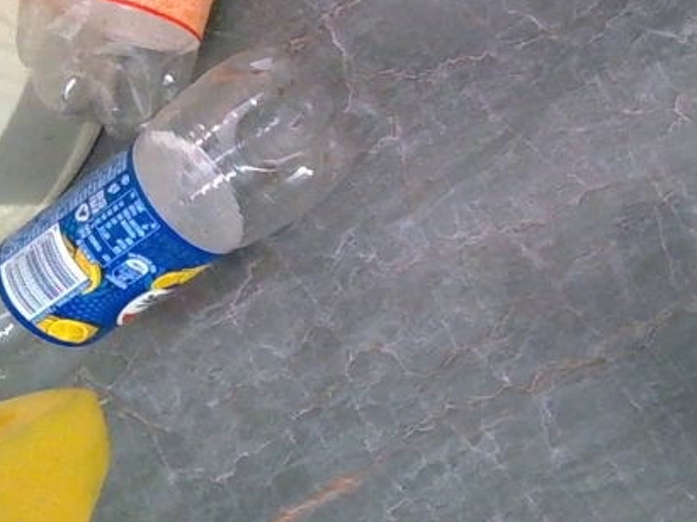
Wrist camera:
[request] If this photo were rotated 180 degrees, which side would the orange-capped bottle at pixel <111, 50> be on, right or left?
[reply] right
[request] To slide the blue-capped bottle at pixel <250, 145> away from the label at pixel <99, 255>, which way do I push it, right or left, from the camera's view?
[reply] right
[request] If fog creeps into the image from the bottom edge, which of the blue-capped bottle at pixel <250, 145> or the label at pixel <99, 255> is swallowed first?
[reply] the label
[request] If the blue-capped bottle at pixel <250, 145> is tapped gently on its right side as the camera sees it, so it shifts a bit, are the label at pixel <99, 255> and the blue-capped bottle at pixel <250, 145> closer together or further apart afterwards?
[reply] closer together
